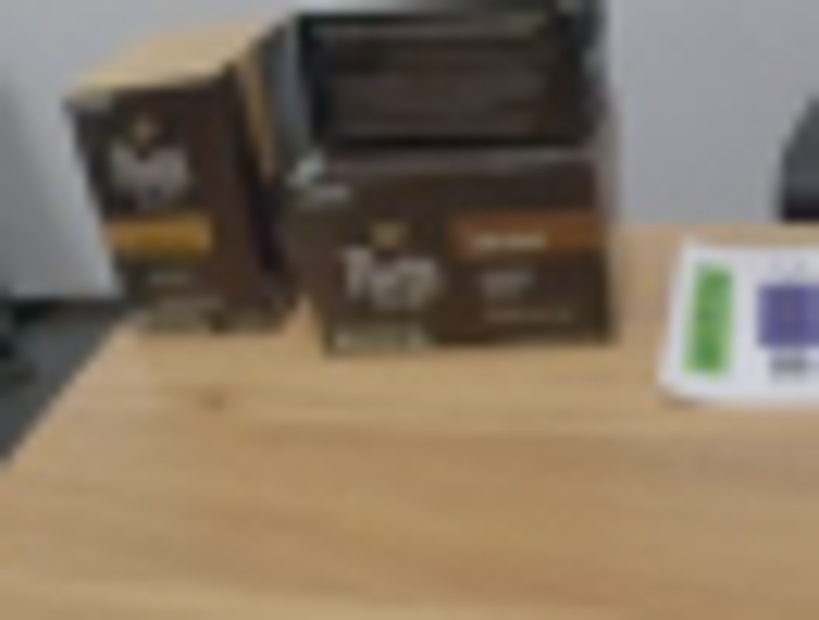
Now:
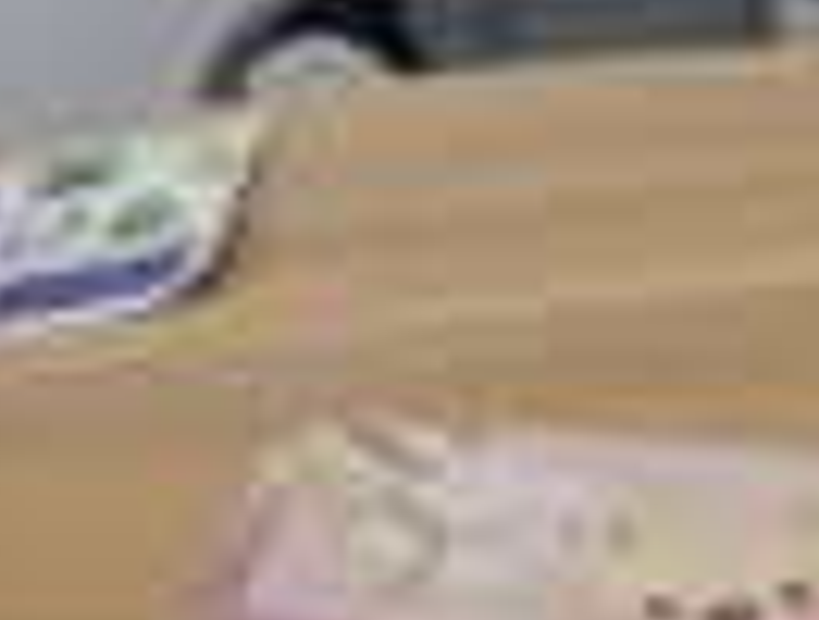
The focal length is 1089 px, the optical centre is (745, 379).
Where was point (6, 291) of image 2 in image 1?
out of view
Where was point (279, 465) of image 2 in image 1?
out of view
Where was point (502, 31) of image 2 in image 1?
out of view
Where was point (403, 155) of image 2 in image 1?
out of view
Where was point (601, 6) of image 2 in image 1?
out of view
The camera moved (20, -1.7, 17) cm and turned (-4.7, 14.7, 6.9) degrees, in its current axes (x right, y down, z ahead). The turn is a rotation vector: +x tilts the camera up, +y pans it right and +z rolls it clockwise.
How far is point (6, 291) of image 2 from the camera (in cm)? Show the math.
In image 1: out of view, so can't triangulate
Estimated depth ≈ 32.4 cm
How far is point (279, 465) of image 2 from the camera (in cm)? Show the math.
In image 1: out of view, so can't triangulate
Estimated depth ≈ 26.5 cm
